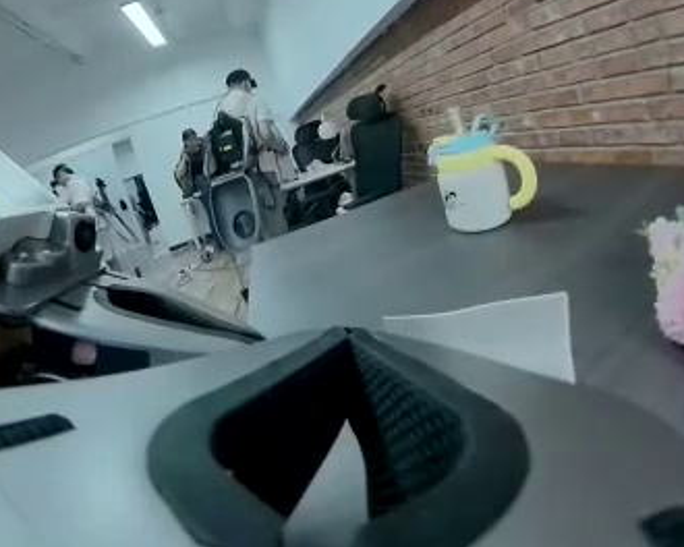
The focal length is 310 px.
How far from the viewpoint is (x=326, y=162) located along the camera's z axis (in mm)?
2225

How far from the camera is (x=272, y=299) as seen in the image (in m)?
0.53

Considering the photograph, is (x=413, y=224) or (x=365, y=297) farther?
(x=413, y=224)

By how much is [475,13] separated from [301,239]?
931 mm

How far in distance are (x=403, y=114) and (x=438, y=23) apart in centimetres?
58.7

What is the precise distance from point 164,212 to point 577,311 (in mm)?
4900

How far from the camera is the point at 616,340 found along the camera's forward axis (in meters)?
0.23

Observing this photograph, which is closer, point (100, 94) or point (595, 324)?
point (595, 324)

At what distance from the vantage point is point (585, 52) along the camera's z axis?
525 millimetres

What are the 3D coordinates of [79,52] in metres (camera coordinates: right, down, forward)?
(-3.817, -2.808, 2.902)

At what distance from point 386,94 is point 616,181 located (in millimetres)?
1411

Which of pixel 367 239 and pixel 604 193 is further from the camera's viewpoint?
pixel 367 239

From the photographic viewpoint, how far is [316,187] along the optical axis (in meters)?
2.23

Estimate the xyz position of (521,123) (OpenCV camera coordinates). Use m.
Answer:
(0.590, -0.456, 0.844)

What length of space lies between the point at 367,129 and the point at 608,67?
1.25m

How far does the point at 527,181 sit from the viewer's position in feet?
1.40

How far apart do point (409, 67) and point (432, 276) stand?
1266mm

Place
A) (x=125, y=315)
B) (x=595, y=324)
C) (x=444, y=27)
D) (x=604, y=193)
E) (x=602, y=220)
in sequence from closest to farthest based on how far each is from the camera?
(x=125, y=315), (x=595, y=324), (x=602, y=220), (x=604, y=193), (x=444, y=27)

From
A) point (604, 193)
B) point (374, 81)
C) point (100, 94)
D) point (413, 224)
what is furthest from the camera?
point (100, 94)

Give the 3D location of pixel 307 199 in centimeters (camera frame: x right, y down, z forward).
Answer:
(-23.2, -48.5, 205.0)

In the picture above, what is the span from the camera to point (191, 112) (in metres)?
3.77

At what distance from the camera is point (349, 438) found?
10.05 inches

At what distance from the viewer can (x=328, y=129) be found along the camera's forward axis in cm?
204.1
